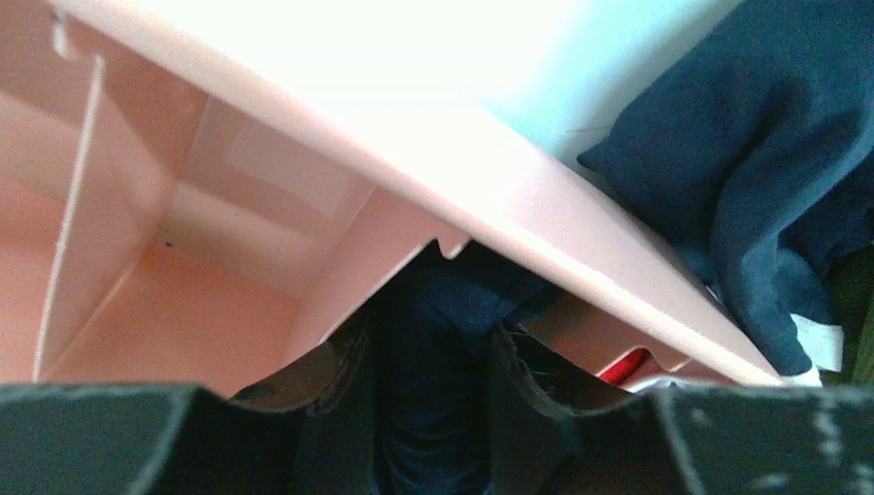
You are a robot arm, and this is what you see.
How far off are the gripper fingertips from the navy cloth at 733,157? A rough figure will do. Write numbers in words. ninety-seven millimetres
